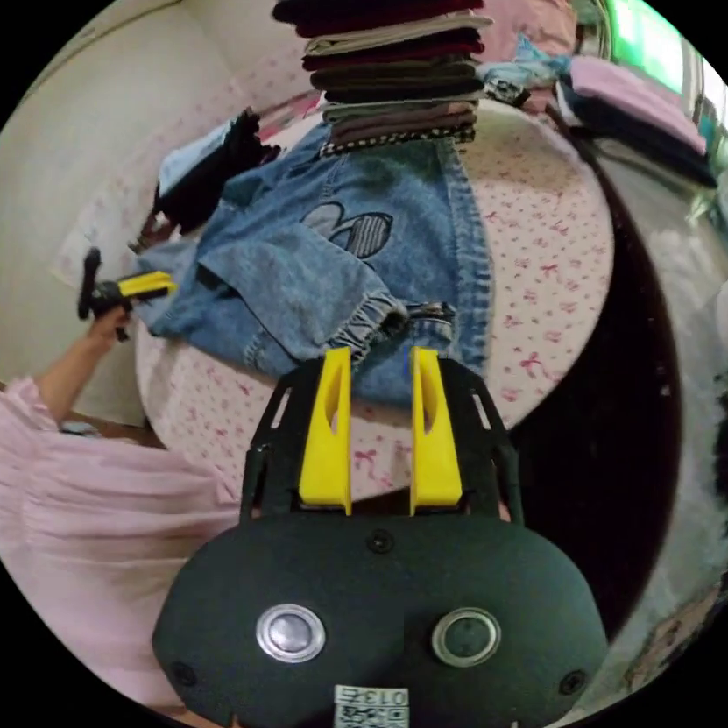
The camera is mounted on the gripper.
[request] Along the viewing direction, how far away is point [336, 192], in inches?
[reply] 16.6 in
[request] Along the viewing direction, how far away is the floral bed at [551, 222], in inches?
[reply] 10.5 in
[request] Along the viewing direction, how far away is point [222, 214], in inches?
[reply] 20.7 in
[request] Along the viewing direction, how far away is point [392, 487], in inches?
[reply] 9.7 in
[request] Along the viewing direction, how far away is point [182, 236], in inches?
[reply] 27.7 in
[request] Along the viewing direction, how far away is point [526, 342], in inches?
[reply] 9.5 in
